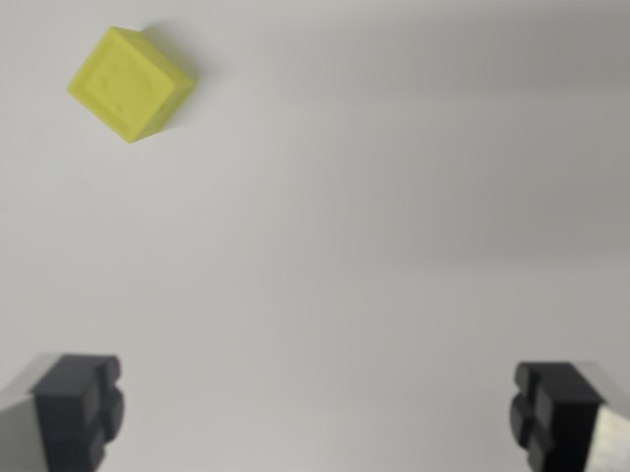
deeper object, the surface at (534, 196) vs the yellow cube seen at (131, 84): the surface at (534, 196)
deeper object, the surface at (296, 420) vs the surface at (240, 27): the surface at (296, 420)
the surface at (156, 324) z-depth: 447 mm
the surface at (304, 277) depth (from camera): 426 mm
the surface at (398, 447) camera range: 473 mm
camera range to the surface at (356, 243): 414 mm
range the surface at (398, 447) to the yellow cube seen at (131, 84): 387 mm
